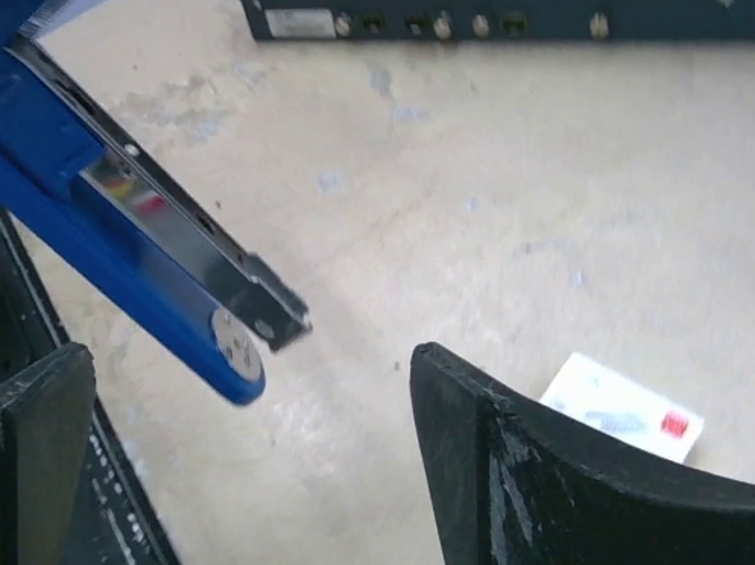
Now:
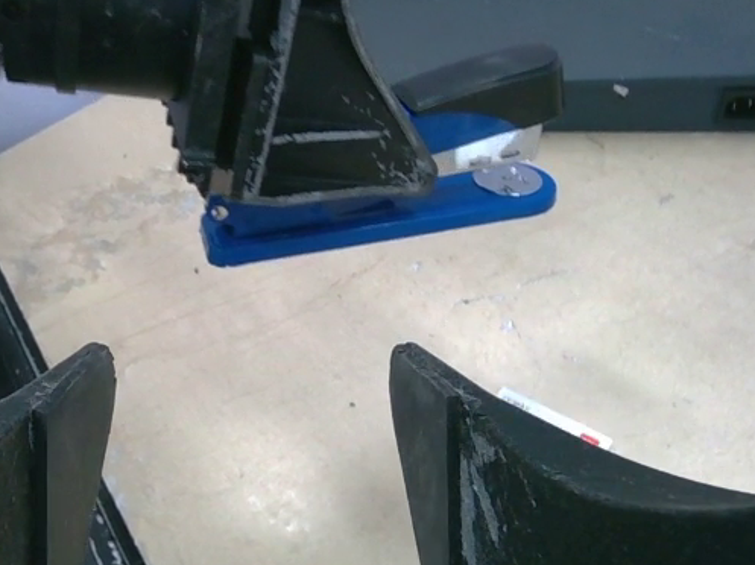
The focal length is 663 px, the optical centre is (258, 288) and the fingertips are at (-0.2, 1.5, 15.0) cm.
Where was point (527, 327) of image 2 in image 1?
[600, 281]
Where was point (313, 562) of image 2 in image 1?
[355, 546]
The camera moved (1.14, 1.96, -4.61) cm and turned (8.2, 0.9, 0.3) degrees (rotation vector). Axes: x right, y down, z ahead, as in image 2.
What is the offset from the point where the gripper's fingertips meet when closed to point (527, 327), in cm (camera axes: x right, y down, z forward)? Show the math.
Same point in image 1: (600, 281)
Lens distortion: small
With the camera's turn undone = (600, 281) rotated by (-8.2, -0.9, -0.3) degrees = (590, 374)
Shift in x = 590 − 527 = 63 px
Pixels from centre = 590 − 258 = 332 px
Depth = (focal length × move right − pixels from centre × move ahead) ÷ shift = (663 × 1.14 − 332 × (-4.61)) ÷ 63 = (755.82 − (-1530.52)) ÷ 63 = 2286.34 ÷ 63 = 36.3 cm
Right of the camera ≈ 14.9 cm
Down from the camera ≈ 2.1 cm
Offset = (right, down, depth) − fingertips = (14.9, 2.1, 36.3) − (-0.2, 1.5, 15.0) = (15.1, 0.6, 21.3) cm
Would the fingertips close on that exact spot? no
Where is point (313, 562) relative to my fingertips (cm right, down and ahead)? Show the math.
Same point in image 1: (355, 546)
Lens distortion: small
With the camera's turn undone = (355, 546) rotated by (-8.2, -0.9, -0.3) degrees = (352, 661)
Shift in y = 661 − 562 = 99 px
Pixels from centre = 661 − 288 = 373 px
Depth = (focal length × move down − pixels from centre × move ahead) ÷ shift = (663 × 1.96 − 373 × (-4.61)) ÷ 99 = (1299.48 − (-1719.53)) ÷ 99 = 3019.01 ÷ 99 = 30.5 cm
Right of the camera = (x − centre x) × depth ÷ focal length = (313 − 258) × 30.5 ÷ 663 = 2.5 cm
Down from the camera = (y − centre y) × depth ÷ focal length = (562 − 288) × 30.5 ÷ 663 = 12.6 cm
Offset = (right, down, depth) − fingertips = (2.5, 12.6, 30.5) − (-0.2, 1.5, 15.0) = (2.7, 11.1, 15.5) cm
Would the fingertips close on that exact spot? no
